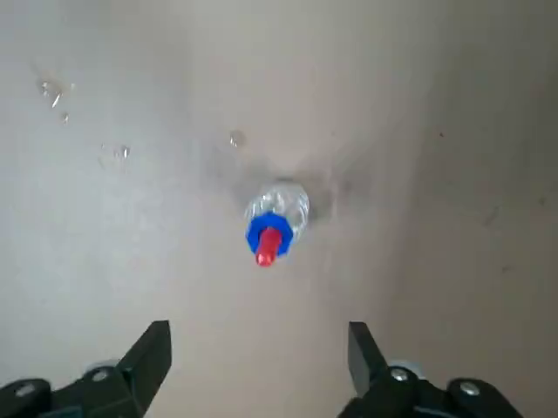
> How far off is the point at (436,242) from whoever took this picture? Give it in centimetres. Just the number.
35
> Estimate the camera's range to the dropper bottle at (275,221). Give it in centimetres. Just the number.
25
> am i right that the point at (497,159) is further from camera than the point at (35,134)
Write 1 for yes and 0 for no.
0
